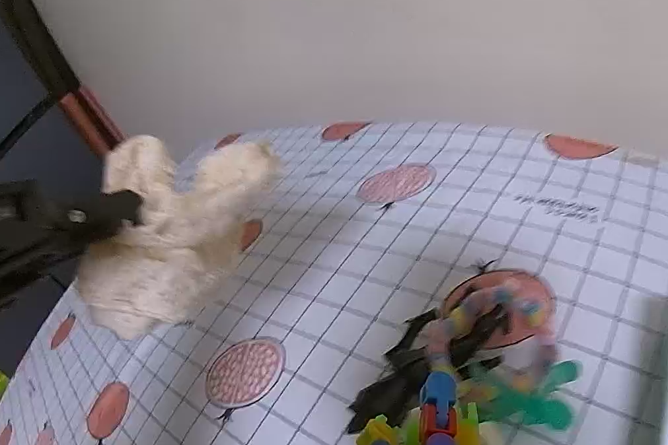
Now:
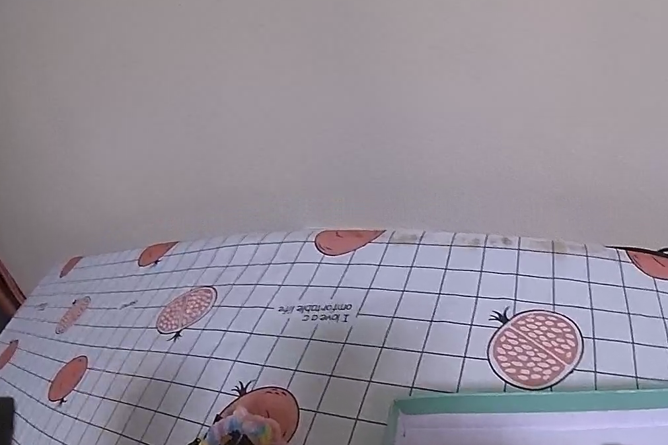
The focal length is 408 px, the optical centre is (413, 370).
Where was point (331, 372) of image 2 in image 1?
[585, 268]
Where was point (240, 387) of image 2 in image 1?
[479, 265]
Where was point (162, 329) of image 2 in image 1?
[367, 199]
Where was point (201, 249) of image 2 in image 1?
[405, 131]
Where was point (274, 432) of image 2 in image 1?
[545, 312]
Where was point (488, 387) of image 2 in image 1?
out of view
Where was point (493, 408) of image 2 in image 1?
out of view
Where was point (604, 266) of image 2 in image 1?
out of view
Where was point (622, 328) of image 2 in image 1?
out of view
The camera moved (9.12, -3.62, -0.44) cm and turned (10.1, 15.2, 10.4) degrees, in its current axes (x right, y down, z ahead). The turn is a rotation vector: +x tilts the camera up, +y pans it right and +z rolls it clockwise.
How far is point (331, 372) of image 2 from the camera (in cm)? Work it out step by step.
Match in image 1: (585, 268)
Lens distortion: too large to triangulate
Depth by eye ≈ 27.8 cm
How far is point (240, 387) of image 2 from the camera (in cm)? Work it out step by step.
Match in image 1: (479, 265)
Lens distortion: too large to triangulate
Depth by eye ≈ 28.4 cm
